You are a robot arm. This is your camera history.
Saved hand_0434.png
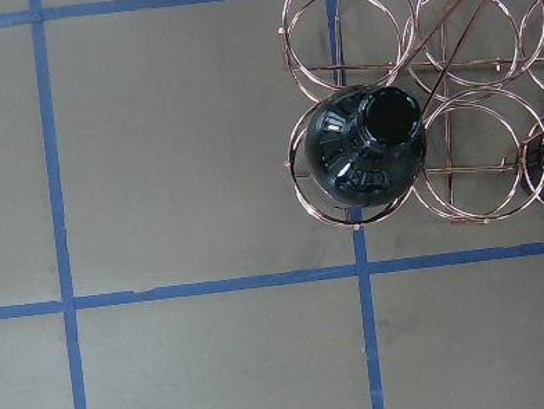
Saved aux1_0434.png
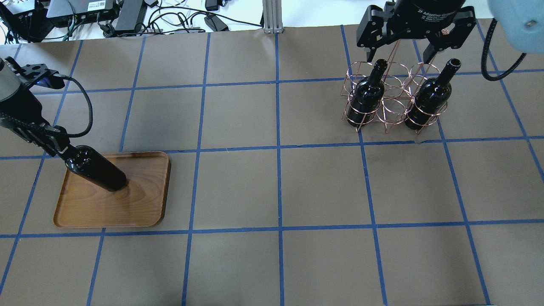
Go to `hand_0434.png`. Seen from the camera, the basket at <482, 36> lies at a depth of 522 millimetres.
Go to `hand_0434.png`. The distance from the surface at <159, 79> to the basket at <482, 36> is 266 millimetres.
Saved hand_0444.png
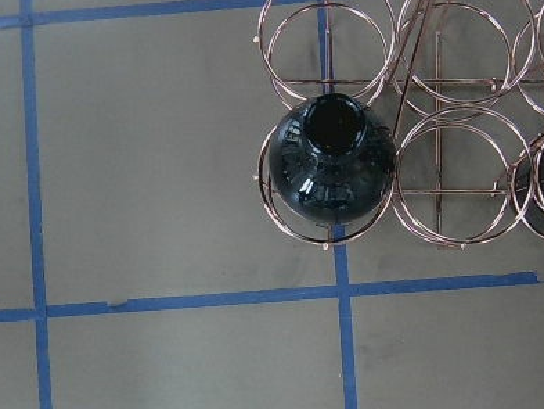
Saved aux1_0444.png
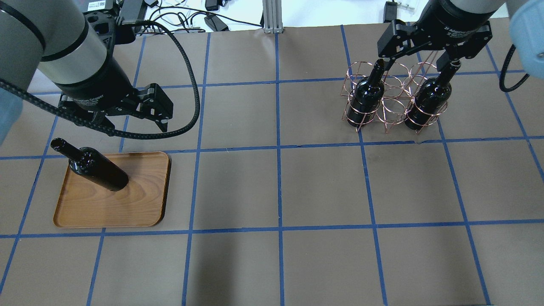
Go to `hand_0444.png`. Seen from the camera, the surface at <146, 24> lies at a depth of 532 millimetres.
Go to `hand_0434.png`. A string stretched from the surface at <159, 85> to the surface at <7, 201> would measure 156 millimetres.
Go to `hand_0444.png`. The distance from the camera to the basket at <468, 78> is 500 millimetres.
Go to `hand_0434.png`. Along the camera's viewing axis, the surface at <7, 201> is 541 millimetres out.
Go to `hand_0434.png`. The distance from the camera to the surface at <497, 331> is 510 millimetres.
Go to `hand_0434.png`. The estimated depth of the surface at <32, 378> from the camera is 534 millimetres.
